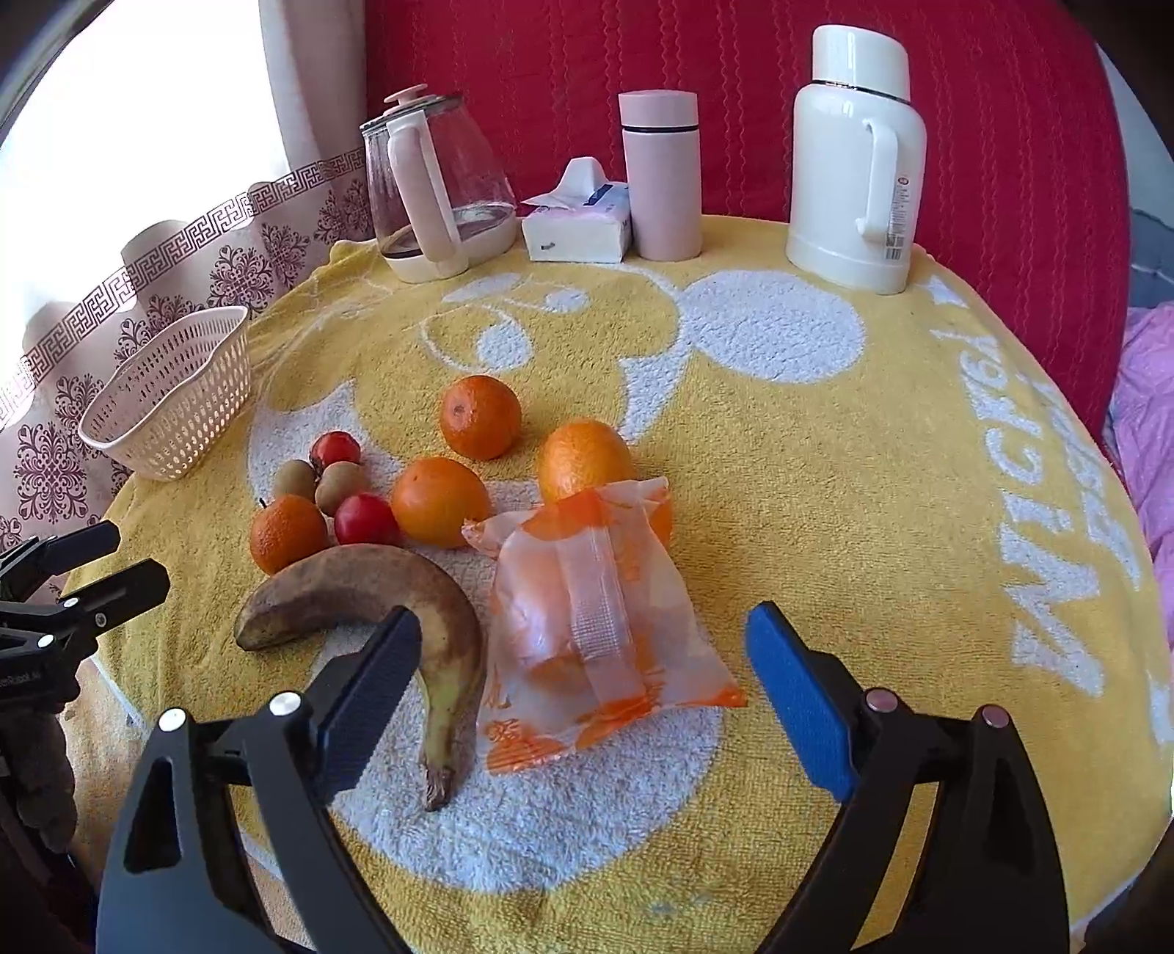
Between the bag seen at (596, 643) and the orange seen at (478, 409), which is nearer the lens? the bag
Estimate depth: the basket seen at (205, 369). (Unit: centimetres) about 21.2 cm
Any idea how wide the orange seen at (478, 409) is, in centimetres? about 3.8 cm
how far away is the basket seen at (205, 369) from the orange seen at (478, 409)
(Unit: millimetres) about 207 mm
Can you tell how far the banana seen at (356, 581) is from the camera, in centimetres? about 14.7 cm
